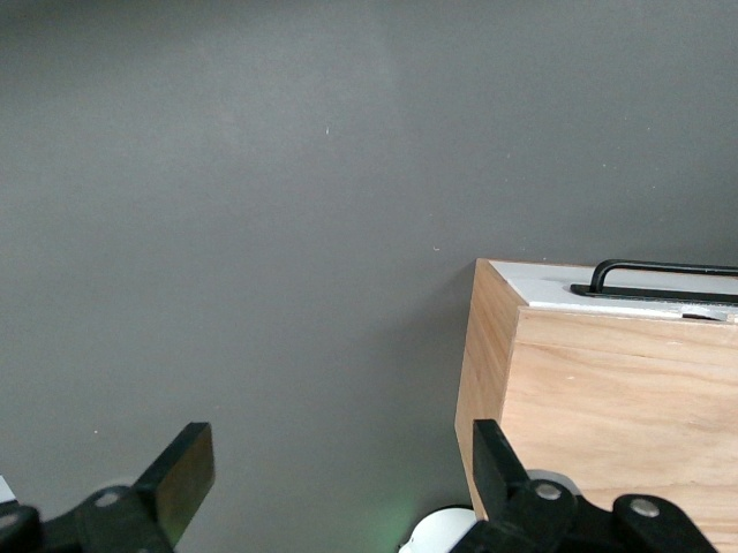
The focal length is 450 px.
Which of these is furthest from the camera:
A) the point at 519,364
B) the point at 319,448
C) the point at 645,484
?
the point at 319,448

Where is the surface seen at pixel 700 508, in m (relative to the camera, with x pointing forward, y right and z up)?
(0.438, 0.324, -0.225)

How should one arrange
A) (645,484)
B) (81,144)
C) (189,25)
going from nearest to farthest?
(645,484)
(189,25)
(81,144)

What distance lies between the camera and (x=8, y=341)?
2.124 feet

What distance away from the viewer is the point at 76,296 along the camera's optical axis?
62.5cm

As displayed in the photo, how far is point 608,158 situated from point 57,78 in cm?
69.0

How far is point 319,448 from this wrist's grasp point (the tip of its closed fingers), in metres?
0.557

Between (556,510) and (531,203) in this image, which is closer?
(556,510)

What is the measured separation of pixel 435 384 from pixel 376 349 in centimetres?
10.0

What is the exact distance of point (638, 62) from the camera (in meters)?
0.522

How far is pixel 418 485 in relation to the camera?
695 millimetres

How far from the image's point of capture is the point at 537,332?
0.396 meters

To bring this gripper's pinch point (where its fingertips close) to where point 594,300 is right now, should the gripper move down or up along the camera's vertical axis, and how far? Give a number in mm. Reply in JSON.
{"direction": "up", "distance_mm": 45}

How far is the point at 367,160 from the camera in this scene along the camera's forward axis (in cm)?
56.2

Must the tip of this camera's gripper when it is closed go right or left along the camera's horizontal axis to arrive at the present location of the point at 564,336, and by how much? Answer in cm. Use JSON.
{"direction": "right", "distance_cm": 18.1}

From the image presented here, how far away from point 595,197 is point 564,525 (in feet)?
1.818

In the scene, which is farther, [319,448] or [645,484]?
[319,448]

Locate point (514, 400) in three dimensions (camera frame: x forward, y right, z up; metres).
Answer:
(0.417, 0.133, -0.111)

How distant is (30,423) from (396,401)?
1.856 ft

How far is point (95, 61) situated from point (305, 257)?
0.348 metres

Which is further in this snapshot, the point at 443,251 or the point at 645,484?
the point at 443,251

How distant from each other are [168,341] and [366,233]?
1.070ft

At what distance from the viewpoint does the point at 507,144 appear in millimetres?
552

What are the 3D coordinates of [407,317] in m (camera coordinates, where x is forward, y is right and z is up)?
(0.619, 0.048, -0.050)

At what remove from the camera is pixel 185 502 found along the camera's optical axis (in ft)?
0.424

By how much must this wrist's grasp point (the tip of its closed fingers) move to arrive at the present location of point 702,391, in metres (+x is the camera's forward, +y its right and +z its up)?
(0.240, 0.312, -0.038)

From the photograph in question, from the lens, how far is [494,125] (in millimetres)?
546
